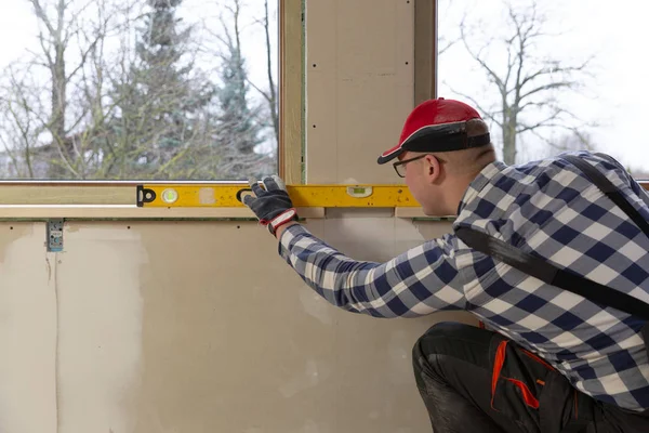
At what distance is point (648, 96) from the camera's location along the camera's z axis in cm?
195

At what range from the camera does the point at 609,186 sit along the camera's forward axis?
111 cm

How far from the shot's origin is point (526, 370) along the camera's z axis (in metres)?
1.32

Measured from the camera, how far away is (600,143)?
1.95 m

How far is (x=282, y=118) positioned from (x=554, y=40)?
0.96 metres

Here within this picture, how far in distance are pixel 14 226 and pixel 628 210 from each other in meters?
1.62

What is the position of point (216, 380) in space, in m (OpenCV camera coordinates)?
(-0.33, 0.50, 1.72)

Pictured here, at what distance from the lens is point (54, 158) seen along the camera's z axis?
5.95 ft

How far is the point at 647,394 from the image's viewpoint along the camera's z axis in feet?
3.55

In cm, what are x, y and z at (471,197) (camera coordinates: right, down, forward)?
(30, -4, 117)

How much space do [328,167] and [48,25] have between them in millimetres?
1006

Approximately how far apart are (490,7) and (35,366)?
72.1 inches

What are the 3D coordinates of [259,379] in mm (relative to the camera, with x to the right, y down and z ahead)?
(-201, 499, 1729)

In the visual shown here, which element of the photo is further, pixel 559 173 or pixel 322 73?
pixel 322 73

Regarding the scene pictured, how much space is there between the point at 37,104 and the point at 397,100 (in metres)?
1.15

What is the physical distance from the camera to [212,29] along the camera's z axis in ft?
5.95

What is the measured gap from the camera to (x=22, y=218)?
1657 millimetres

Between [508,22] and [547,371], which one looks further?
[508,22]

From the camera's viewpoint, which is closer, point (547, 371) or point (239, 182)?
point (547, 371)

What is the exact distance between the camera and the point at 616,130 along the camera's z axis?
1947 millimetres

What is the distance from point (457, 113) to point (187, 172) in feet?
3.07
